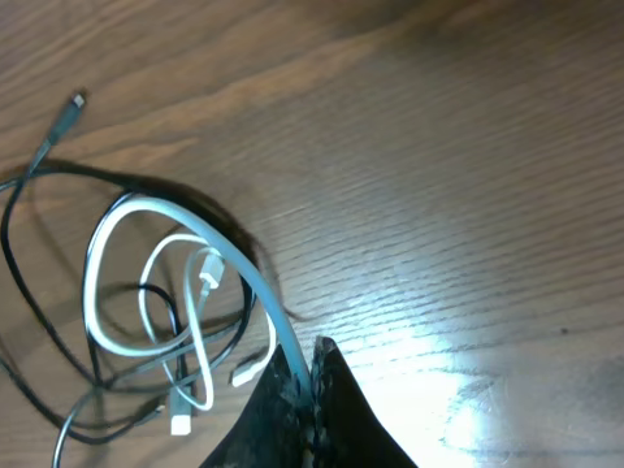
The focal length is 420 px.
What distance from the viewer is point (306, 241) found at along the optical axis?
0.24 m

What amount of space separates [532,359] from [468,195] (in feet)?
0.31

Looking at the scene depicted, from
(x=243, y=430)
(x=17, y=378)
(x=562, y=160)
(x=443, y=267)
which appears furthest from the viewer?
(x=17, y=378)

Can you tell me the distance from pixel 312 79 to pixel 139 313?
0.19m

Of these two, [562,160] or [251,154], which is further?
[251,154]

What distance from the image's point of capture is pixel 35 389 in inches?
12.52

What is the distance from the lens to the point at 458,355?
0.772ft

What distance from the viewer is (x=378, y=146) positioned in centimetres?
22.0

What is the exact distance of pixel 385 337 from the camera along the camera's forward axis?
0.795 ft

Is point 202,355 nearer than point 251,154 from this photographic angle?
No

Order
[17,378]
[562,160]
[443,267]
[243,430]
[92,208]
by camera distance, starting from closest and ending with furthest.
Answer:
1. [243,430]
2. [562,160]
3. [443,267]
4. [92,208]
5. [17,378]

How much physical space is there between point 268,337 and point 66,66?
207mm

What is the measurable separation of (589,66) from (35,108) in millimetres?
309

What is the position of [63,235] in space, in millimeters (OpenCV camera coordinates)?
(-169, 1, 279)

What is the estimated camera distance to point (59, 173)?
269 millimetres

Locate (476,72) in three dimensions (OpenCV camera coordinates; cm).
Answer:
(7.8, -7.7, 20.2)

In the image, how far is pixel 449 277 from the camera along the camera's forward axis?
0.23m

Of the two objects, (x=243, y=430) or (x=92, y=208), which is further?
(x=92, y=208)

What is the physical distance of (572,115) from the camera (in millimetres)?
197

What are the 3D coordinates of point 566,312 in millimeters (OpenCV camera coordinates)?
(129, 40, 217)

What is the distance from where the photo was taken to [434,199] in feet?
0.72

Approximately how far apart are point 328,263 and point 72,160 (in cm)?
17.7

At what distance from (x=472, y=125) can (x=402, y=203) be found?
5.1cm
